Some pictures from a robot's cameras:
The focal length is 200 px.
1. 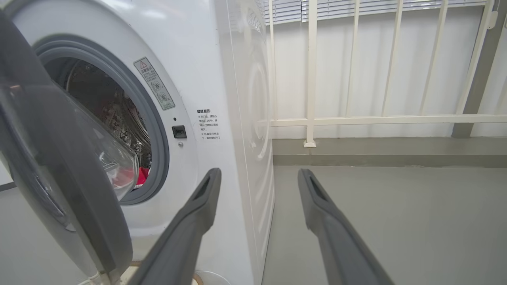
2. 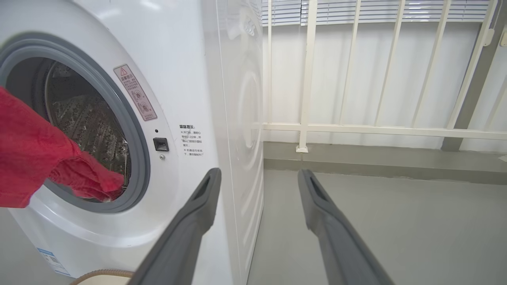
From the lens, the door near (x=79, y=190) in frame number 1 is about 6.8 inches away.
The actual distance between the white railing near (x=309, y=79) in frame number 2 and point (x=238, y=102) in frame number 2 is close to 34.1 inches.
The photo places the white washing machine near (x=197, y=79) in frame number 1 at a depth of 10.7 inches.
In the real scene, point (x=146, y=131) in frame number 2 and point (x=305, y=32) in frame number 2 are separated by 44.8 inches, point to point.
